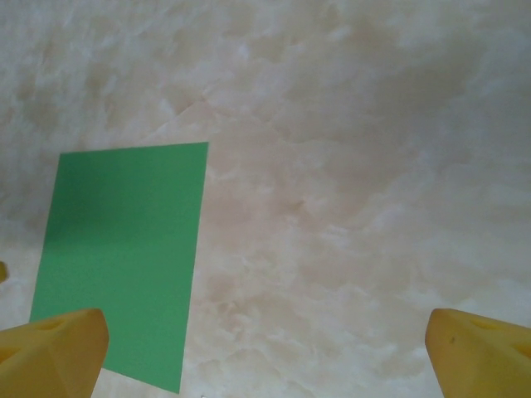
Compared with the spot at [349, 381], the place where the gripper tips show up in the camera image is higher.
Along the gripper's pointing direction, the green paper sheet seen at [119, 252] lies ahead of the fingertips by 17 centimetres.
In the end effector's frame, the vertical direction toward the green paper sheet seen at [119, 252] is down.
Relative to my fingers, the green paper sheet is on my left.
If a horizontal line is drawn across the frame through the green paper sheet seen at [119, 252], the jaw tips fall below it.
